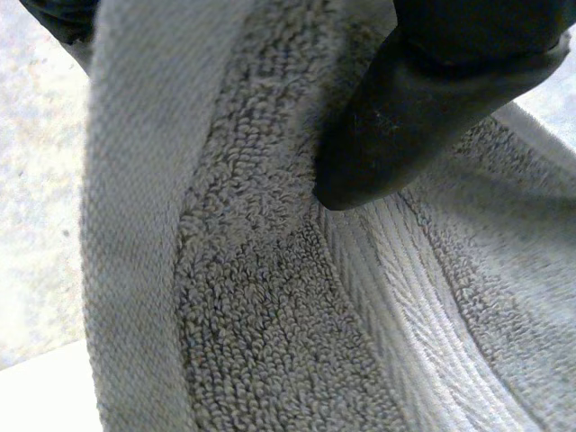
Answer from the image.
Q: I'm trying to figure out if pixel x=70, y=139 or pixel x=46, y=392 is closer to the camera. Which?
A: pixel x=46, y=392
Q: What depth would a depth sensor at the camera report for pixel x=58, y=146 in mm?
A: approximately 436 mm
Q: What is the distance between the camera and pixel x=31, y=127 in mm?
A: approximately 424 mm
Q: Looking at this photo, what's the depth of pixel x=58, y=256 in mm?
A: approximately 439 mm
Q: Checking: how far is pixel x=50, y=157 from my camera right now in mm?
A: approximately 433 mm
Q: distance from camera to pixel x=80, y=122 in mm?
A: approximately 446 mm
